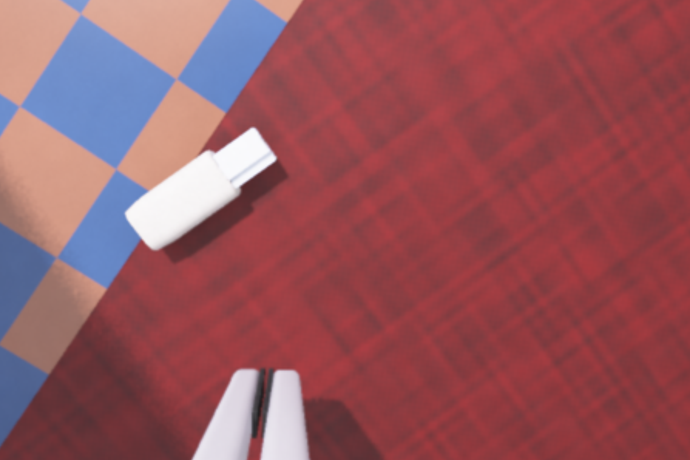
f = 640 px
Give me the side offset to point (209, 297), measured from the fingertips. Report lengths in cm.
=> Roughly 2.1 cm to the left.
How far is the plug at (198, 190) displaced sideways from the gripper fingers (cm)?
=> Close to 2.1 cm to the left.
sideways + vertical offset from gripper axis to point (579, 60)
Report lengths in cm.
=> That's 9.9 cm to the right and 8.8 cm up.
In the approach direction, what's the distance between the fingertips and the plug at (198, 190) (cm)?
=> The plug at (198, 190) is 2.3 cm ahead.
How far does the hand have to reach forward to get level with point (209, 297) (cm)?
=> Estimated 3.6 cm.
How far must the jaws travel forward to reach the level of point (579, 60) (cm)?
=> 3.9 cm from the fingertips.
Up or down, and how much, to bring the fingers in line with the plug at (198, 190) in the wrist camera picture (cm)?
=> 4.9 cm up relative to the gripper axis.
